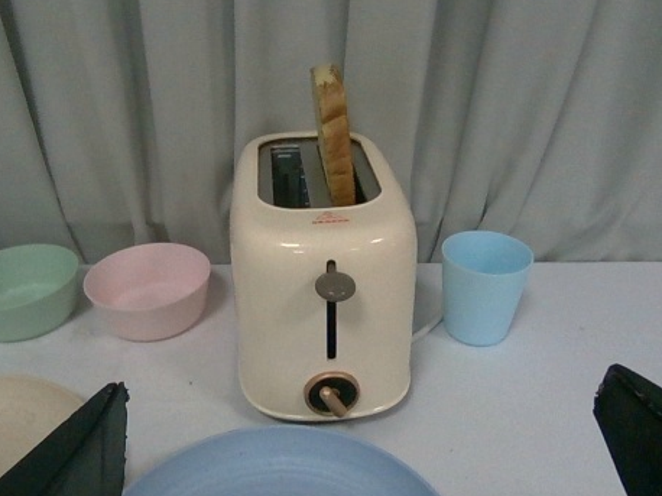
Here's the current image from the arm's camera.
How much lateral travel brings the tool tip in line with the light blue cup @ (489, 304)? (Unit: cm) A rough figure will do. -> Right: 15 centimeters.
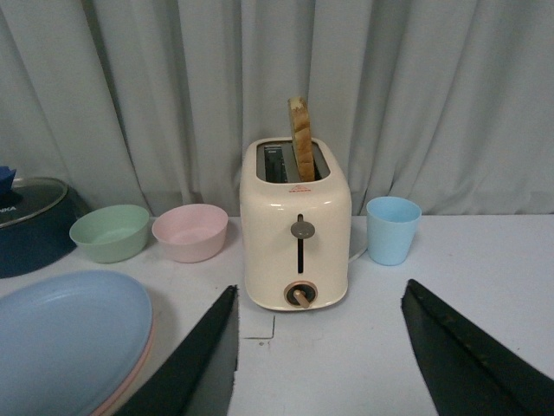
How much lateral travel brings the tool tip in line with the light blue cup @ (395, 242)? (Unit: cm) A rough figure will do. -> Right: 15 centimeters.
